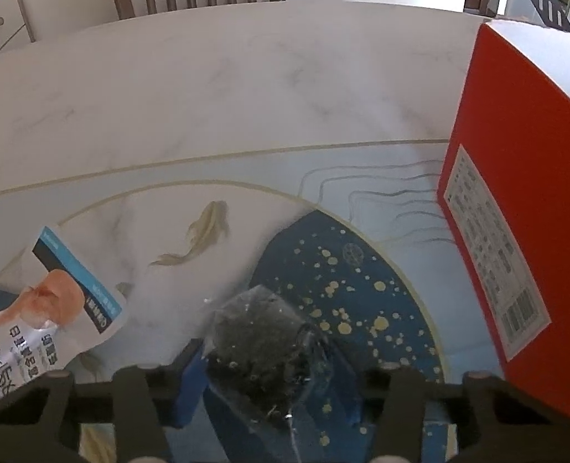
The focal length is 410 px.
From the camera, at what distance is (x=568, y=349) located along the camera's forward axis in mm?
117

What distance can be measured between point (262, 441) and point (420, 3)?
127.1 centimetres

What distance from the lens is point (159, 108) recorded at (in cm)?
30.1

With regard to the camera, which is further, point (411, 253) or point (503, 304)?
point (411, 253)

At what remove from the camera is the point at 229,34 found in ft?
1.273

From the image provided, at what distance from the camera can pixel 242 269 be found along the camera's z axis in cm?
20.3

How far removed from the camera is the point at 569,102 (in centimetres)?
11.0

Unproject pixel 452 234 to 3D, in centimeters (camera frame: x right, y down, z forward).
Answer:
(9.3, 0.1, 21.5)

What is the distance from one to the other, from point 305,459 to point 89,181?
212 mm

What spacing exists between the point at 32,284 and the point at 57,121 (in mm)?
181

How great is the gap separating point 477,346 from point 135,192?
0.684ft

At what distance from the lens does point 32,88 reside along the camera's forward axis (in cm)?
34.9

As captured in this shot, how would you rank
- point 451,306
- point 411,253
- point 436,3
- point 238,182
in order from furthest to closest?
point 436,3 > point 238,182 > point 411,253 > point 451,306

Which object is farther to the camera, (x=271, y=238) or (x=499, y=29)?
(x=271, y=238)

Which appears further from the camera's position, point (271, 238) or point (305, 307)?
point (271, 238)

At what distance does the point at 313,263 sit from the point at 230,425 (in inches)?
3.49

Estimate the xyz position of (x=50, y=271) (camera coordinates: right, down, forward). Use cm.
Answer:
(-11.5, 1.8, 17.8)

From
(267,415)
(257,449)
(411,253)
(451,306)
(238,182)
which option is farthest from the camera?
(238,182)

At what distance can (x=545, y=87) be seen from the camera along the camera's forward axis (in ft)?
0.396

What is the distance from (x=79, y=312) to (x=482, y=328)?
7.53 inches

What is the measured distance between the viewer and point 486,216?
0.578 feet

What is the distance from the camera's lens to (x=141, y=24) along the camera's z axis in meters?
0.428

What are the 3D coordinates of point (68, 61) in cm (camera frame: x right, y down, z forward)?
(-23.4, -19.1, 38.1)
